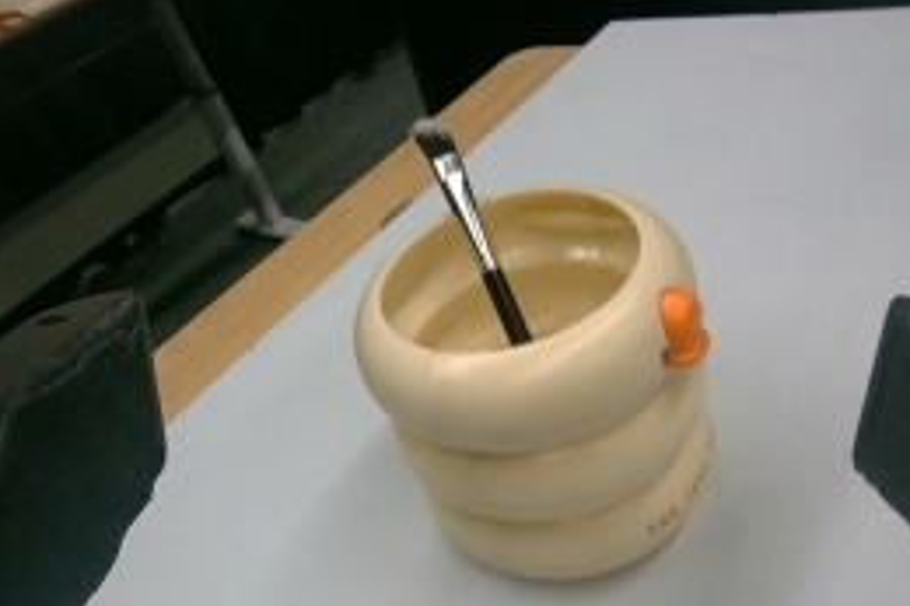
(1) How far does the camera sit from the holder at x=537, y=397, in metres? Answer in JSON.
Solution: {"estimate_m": 0.194}
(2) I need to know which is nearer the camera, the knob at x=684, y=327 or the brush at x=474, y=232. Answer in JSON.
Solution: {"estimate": "knob"}
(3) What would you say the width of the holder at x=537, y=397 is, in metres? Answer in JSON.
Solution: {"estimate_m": 0.098}
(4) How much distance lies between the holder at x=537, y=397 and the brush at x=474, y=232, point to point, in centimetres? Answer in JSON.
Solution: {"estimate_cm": 7.0}
